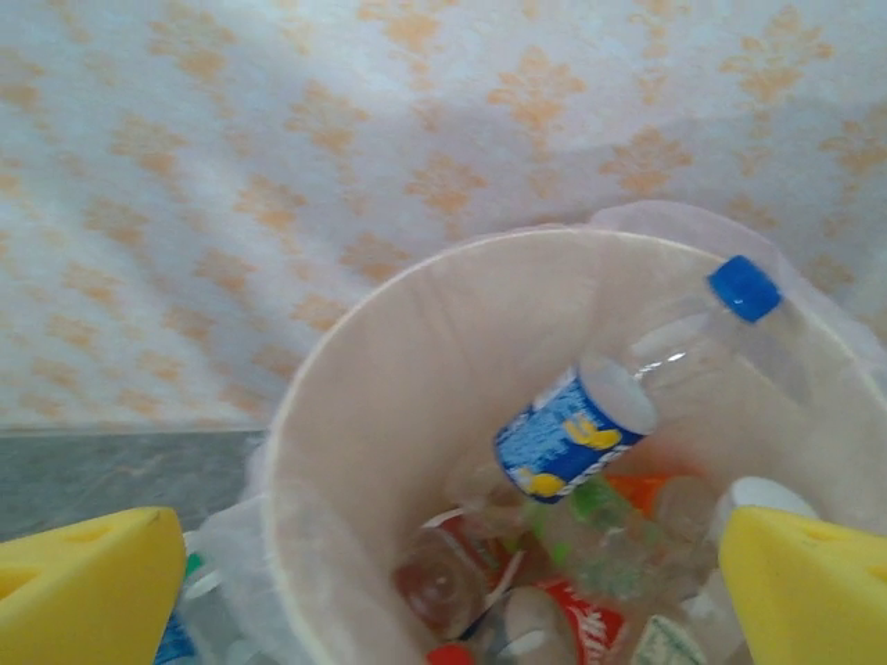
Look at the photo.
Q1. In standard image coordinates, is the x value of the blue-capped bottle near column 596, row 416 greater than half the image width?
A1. Yes.

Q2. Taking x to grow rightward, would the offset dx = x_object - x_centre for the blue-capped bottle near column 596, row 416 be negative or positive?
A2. Positive.

